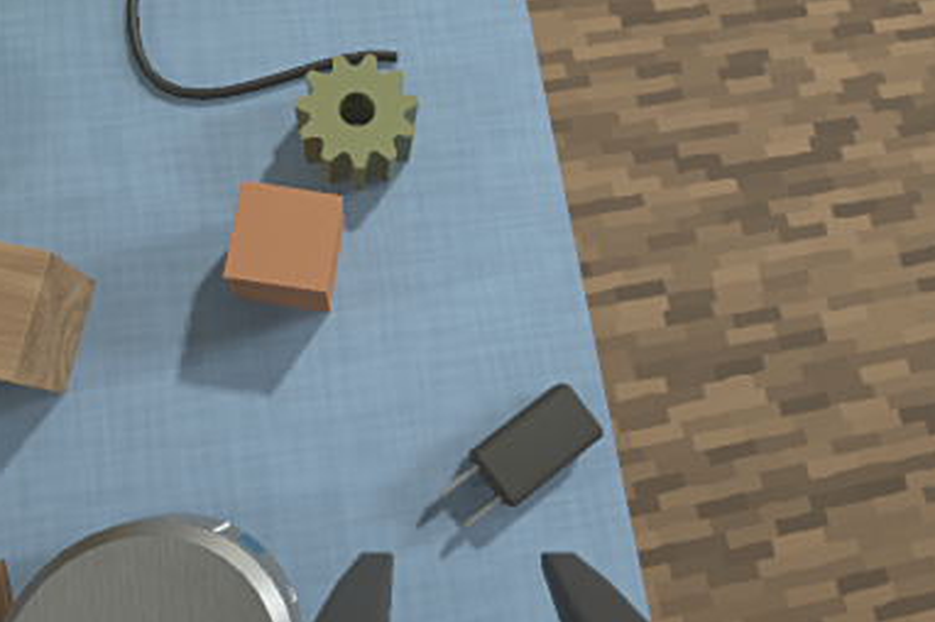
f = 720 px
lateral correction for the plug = Right.
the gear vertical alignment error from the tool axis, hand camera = Up: 0.113 m.
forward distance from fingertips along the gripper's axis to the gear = 0.128 m.
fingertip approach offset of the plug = 0.092 m.
